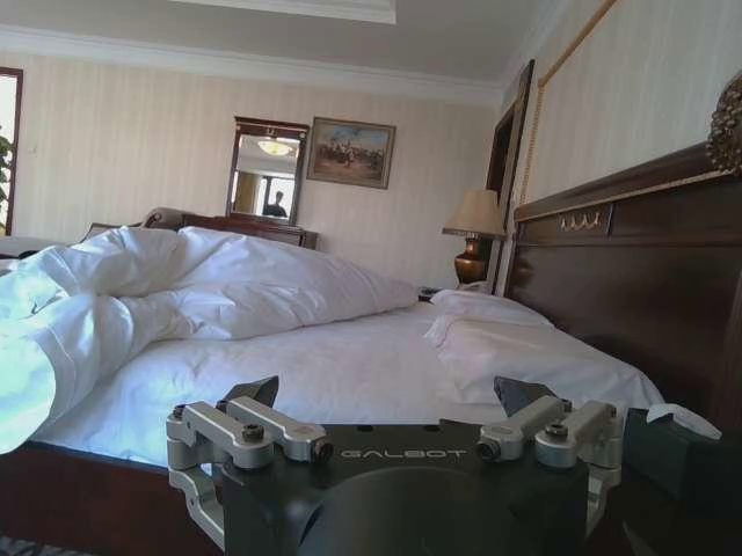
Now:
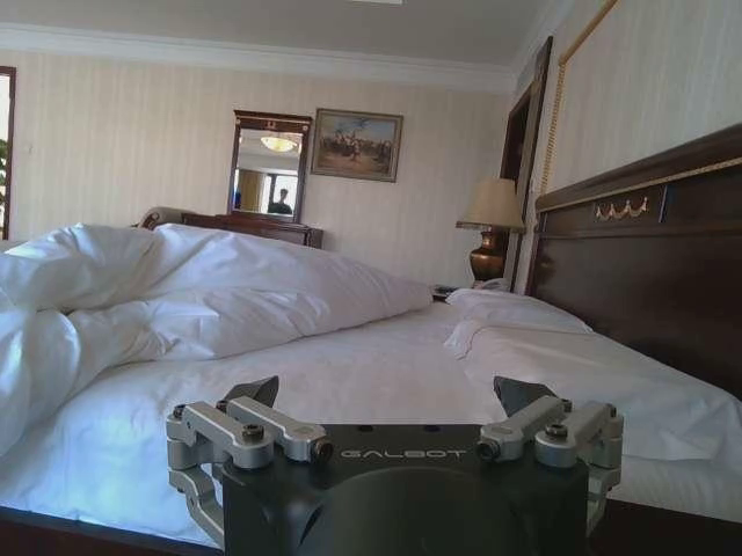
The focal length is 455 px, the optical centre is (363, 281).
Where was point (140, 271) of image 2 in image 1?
[170, 266]
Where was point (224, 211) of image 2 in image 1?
[223, 213]
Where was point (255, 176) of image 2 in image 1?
[251, 178]
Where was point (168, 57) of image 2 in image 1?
[172, 64]
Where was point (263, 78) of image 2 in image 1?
[263, 86]
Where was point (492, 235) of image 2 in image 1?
[475, 242]
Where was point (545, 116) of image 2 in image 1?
[526, 133]
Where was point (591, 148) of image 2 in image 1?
[561, 166]
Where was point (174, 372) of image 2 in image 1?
[202, 348]
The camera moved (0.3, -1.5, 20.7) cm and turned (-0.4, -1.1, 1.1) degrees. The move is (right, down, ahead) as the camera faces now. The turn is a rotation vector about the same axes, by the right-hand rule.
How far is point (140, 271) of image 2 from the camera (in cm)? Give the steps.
Match in image 1: (170, 266)
Lens distortion: small
Without the rotation = (170, 266) rotated by (0.4, 1.1, -1.1) degrees = (180, 267)
Parallax in x = 180 - 140 = 40 px
Pixels from centre = 180 - 363 = -183 px
Depth = (focal length × move right - pixels from centre × move ahead) / parallax = (455 × 0.3 - (-183) × 20.7) / 40 = (136.5 - (-3788.1)) / 40 = 3924.6 / 40 = 98.1 cm
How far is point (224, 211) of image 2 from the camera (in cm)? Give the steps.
Match in image 1: (223, 213)
Lens distortion: small
Without the rotation = (223, 213) rotated by (0.4, 1.1, -1.1) degrees = (231, 213)
Parallax in x = 231 - 224 = 7 px, too small to triangulate
Depth ≈ 436.0 cm
